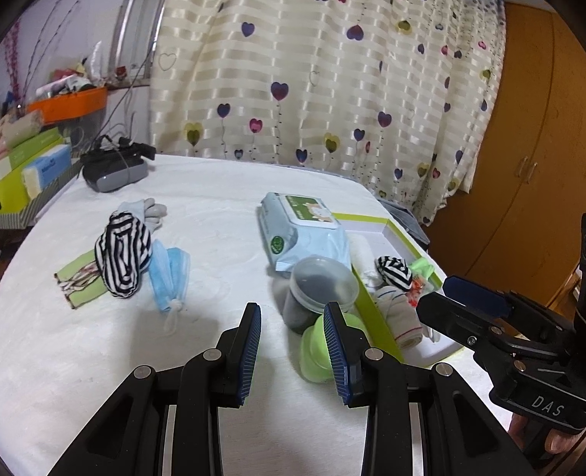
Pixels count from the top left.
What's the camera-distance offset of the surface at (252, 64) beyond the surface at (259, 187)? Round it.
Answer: 8 cm more distance.
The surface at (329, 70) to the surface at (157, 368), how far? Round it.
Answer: Approximately 83 cm.
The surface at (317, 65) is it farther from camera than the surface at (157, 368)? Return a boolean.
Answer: true
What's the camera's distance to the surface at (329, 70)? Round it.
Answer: The camera is 62 cm from the surface at (329, 70).
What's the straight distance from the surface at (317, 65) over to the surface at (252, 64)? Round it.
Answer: It's about 19 cm.
